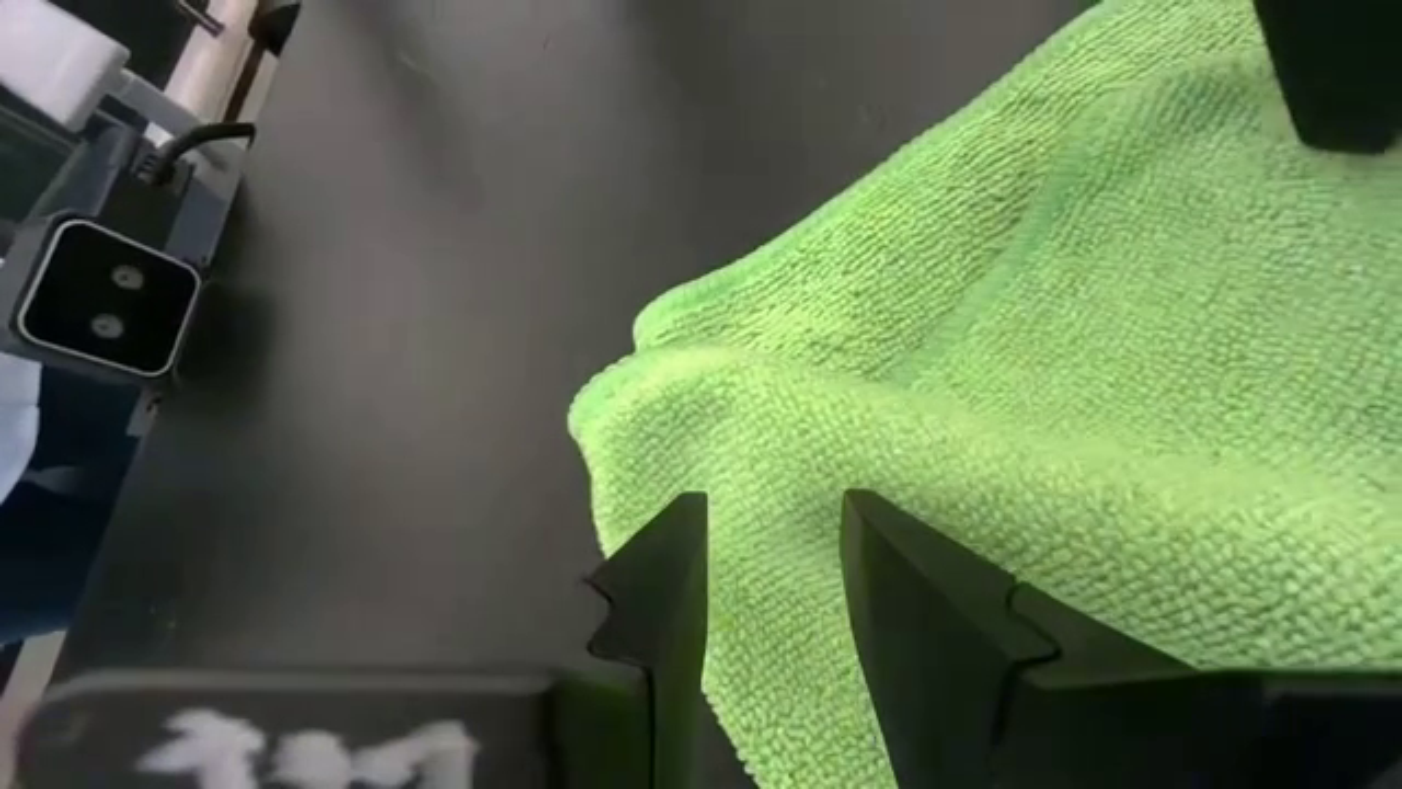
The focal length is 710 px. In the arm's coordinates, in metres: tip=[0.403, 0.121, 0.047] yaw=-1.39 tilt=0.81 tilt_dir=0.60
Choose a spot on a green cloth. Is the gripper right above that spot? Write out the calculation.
Green cloth: pixel (1059, 340)
Going straight down, the gripper lands at: (801, 537)
Gap right in the picture ~ 0.046 m
Gap up in the picture ~ 0.031 m
Picture right, in the arm's axes = (cos(yaw), sin(yaw)) = (cos(-1.39), sin(-1.39)) = (0.180, -0.984)
Picture up, in the arm's axes = (-sin(yaw), cos(yaw)) = (0.984, 0.180)
Move = gap right * picture right + gap up * picture up = 0.046 * (0.180, -0.984) + 0.031 * (0.984, 0.180) = (0.039, -0.040) m
Goal = tip + move = (0.403, 0.121) + (0.039, -0.040) = (0.442, 0.081) m
Length of the move = sqrt(0.039**2 + (-0.040)**2) = 0.056 m
Lined up (within 0.02 m)? 0.056 >= 0.02, so no
